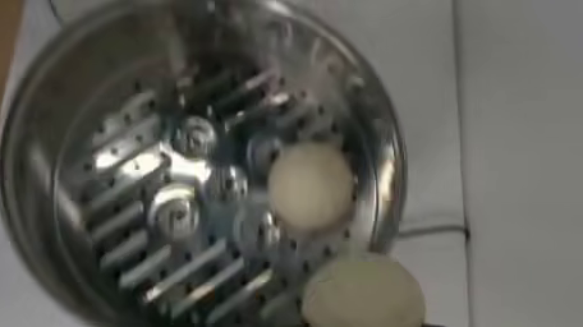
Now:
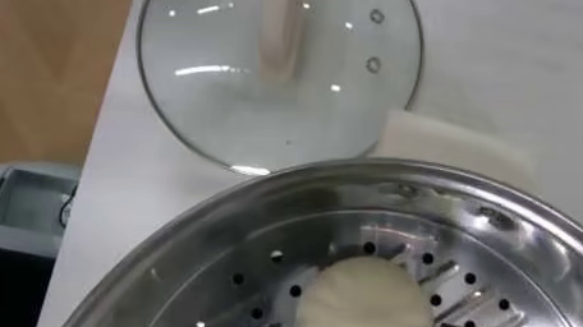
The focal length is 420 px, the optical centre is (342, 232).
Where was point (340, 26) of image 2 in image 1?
out of view
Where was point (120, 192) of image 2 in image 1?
hidden
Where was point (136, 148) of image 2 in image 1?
hidden
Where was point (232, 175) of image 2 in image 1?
hidden
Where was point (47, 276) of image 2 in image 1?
out of view
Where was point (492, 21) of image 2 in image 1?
out of view
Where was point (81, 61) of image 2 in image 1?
out of view
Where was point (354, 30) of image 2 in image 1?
out of view
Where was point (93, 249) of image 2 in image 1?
hidden
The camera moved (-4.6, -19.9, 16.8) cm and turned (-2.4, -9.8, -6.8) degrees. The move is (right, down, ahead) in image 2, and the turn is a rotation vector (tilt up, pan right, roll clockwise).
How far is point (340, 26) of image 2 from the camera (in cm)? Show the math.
Match in image 1: out of view, so can't triangulate
Depth ≈ 42.5 cm
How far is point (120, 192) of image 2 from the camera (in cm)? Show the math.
Match in image 1: hidden, so can't triangulate
Depth ≈ 39.9 cm
